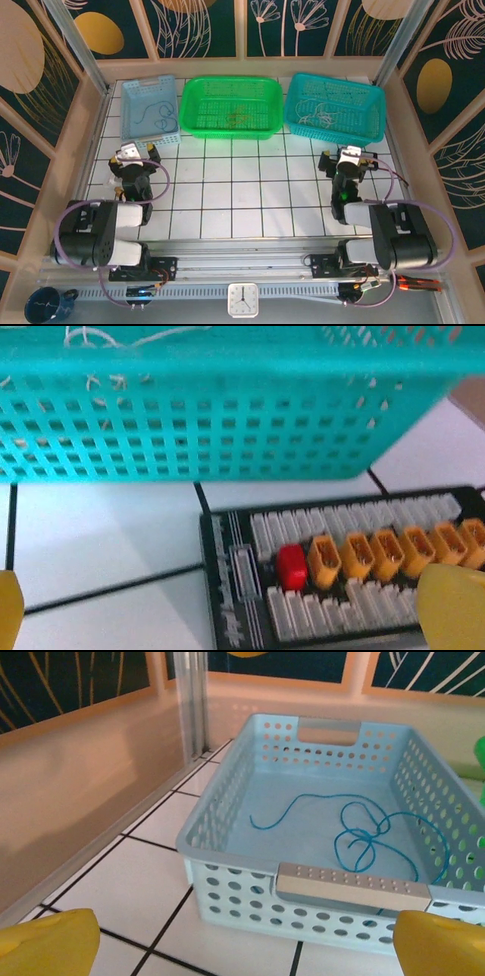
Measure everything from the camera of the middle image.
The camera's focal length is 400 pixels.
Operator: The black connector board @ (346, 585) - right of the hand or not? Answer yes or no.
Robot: Yes
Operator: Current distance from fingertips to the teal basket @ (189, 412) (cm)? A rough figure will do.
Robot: 8 cm
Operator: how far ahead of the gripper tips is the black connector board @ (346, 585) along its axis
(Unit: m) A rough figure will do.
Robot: 0.05 m
